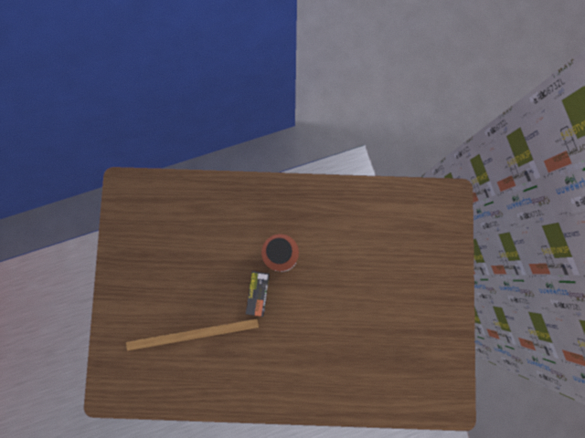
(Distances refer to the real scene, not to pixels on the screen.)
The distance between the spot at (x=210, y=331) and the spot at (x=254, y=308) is 0.07 meters.
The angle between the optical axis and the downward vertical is 7 deg.
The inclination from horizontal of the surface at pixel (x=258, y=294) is 0 deg.
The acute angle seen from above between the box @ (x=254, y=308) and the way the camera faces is 8 deg.
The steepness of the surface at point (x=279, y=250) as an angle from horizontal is 0 deg.
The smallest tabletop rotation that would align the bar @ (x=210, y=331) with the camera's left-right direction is 10 deg.
